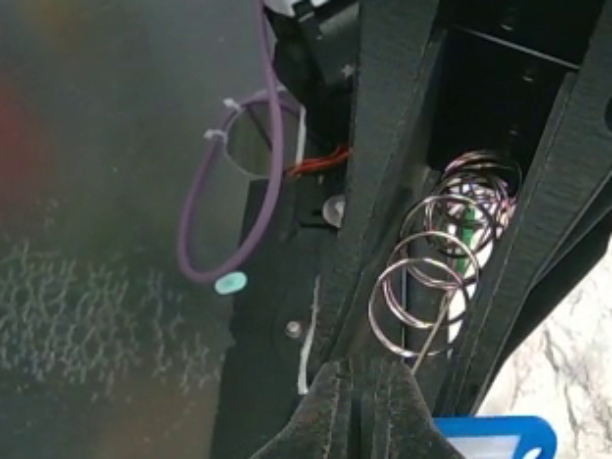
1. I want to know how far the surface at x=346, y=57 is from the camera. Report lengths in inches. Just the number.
20.4
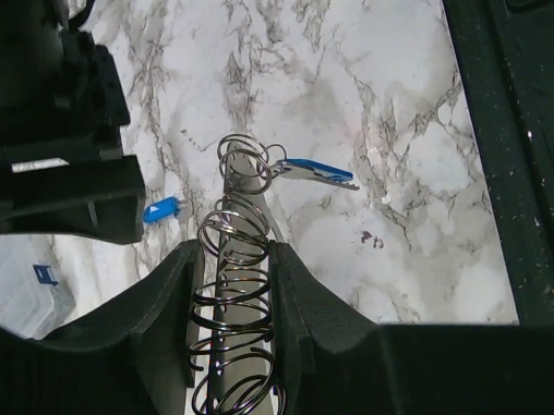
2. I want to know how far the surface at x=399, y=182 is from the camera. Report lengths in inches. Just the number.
13.6
